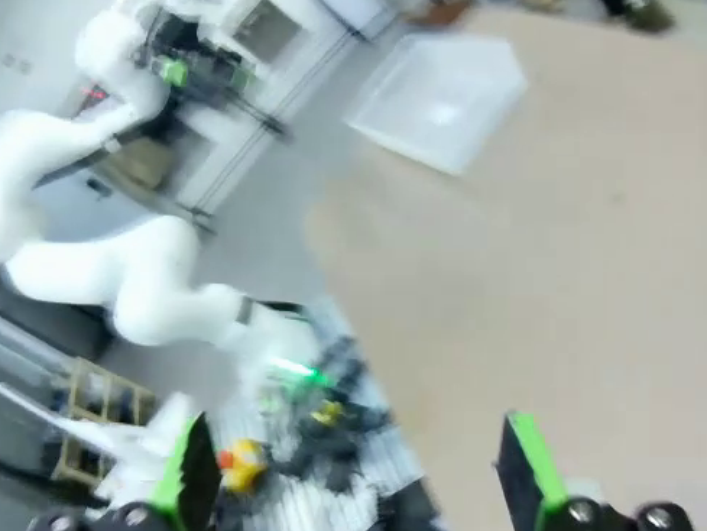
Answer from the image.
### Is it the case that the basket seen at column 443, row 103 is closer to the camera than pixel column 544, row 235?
no

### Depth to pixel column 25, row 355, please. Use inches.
149.8 inches

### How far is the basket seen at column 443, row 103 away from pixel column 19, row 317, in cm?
464.5 centimetres

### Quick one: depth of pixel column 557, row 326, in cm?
49.9 centimetres

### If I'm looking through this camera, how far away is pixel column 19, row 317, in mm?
4125 millimetres

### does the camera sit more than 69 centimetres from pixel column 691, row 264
no

